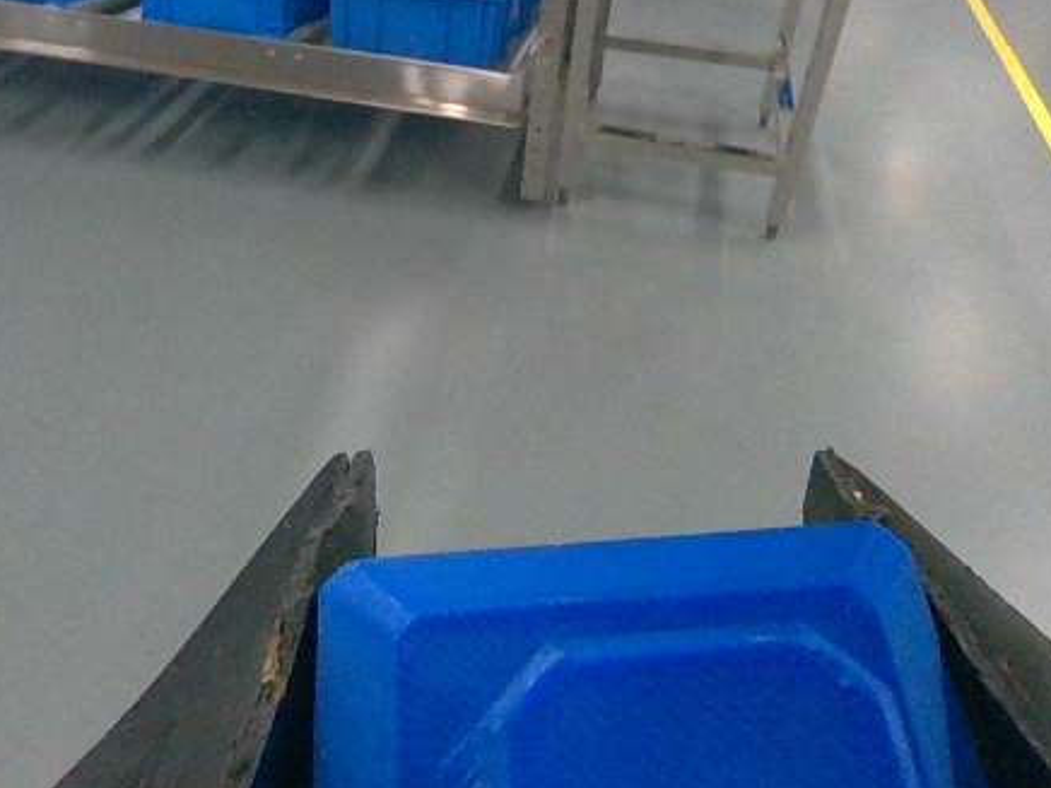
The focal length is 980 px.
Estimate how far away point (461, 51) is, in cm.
184.4
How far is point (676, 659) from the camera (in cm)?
6.3
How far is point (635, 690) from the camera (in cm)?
6.2
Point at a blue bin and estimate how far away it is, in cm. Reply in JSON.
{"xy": [697, 685], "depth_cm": 6.2}
